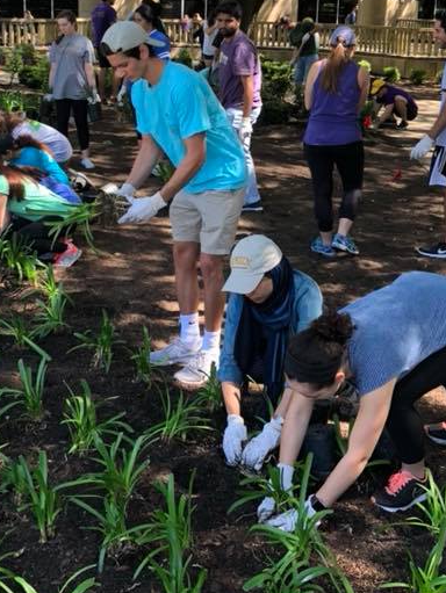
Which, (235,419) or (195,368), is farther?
(195,368)

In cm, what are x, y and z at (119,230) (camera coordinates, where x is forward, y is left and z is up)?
(659, 78, 50)

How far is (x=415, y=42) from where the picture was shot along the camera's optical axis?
74.4ft

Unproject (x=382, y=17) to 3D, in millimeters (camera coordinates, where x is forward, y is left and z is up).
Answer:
(29357, -5417, 9434)

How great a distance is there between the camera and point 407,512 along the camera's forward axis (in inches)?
125

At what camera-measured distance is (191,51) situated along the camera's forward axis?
20627 mm

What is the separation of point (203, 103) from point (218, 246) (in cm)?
66

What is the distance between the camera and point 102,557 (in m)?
2.90

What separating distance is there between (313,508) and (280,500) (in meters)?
0.14

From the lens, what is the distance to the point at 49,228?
549 cm

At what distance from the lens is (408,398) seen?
314 centimetres

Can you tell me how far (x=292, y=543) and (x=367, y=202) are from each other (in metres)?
5.47

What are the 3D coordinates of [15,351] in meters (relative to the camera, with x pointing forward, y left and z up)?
(4.38, 1.03, -0.27)

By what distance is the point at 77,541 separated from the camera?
3.07m

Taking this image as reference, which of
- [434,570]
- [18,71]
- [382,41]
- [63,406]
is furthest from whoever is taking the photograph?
[382,41]

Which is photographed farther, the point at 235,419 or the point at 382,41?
the point at 382,41

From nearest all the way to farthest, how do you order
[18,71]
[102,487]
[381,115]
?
[102,487]
[381,115]
[18,71]

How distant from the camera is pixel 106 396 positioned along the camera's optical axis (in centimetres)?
399

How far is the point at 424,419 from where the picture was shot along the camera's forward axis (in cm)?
395

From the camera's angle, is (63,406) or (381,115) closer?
(63,406)

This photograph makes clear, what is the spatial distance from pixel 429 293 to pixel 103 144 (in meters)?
7.37

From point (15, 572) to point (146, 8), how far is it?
17.4 ft

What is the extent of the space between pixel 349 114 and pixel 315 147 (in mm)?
325
